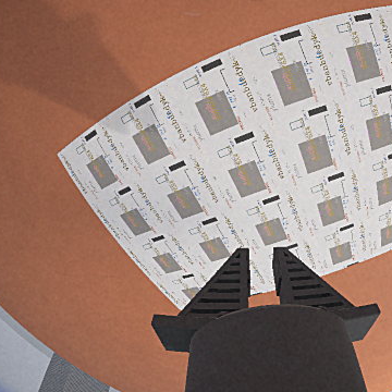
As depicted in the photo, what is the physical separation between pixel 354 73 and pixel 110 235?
9.30 inches

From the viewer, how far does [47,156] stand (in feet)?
0.621

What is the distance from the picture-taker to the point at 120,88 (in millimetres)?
150

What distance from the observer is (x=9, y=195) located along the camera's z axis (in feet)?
0.744

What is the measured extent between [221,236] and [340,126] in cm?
12.4

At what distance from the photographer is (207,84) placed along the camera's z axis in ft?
0.457

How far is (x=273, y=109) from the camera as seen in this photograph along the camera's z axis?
0.139 meters

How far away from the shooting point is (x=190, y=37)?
0.415 ft

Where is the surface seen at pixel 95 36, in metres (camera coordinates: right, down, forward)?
(-0.075, -0.106, 0.134)

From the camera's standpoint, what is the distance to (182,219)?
19.4 cm

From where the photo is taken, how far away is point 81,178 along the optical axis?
19.3cm

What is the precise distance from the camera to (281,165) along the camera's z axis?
0.513 ft

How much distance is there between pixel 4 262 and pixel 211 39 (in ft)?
1.413

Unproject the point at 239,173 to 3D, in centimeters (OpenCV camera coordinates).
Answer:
(3.0, -1.5, 16.6)

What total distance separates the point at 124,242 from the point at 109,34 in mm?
172

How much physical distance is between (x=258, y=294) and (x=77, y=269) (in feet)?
0.688

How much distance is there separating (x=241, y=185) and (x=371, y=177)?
100 mm

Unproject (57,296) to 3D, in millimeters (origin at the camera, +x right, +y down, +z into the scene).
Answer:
(-224, 151, 318)
